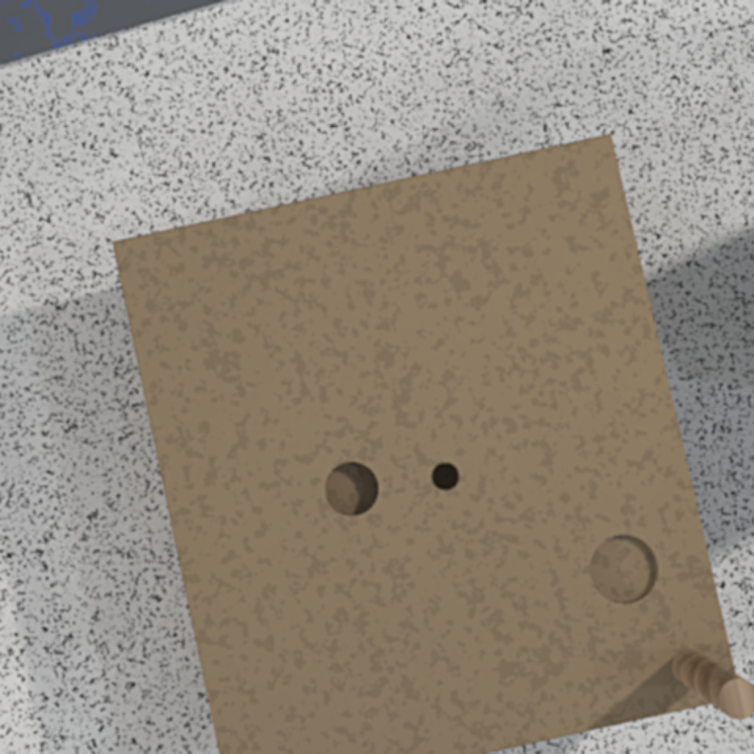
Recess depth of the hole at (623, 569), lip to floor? 0.3 cm
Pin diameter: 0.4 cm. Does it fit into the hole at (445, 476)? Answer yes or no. Yes
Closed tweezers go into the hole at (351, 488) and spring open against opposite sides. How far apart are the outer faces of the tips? 1.4 cm
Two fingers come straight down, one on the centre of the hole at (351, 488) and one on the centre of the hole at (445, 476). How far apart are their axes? 2.4 cm
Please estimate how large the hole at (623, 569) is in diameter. 1.8 cm
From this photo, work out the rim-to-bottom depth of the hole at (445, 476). 1.1 cm
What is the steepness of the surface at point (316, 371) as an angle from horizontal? 0 deg
